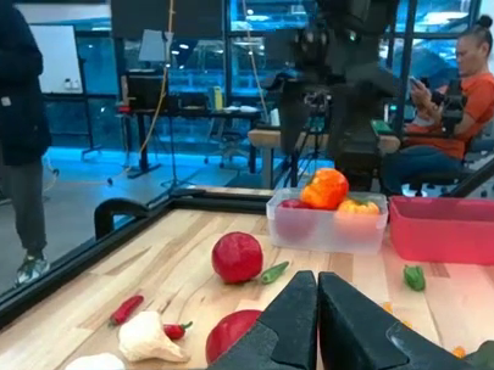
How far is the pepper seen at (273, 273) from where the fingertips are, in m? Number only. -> 0.415
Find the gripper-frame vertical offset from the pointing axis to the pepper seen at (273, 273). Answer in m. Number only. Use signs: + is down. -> 0.184
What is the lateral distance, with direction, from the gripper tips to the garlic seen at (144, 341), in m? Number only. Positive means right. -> -0.132
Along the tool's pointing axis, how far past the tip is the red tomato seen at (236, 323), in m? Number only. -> 0.174
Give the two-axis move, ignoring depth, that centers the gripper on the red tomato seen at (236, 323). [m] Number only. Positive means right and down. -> [-0.046, 0.128]
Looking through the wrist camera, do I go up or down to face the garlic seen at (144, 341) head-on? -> down
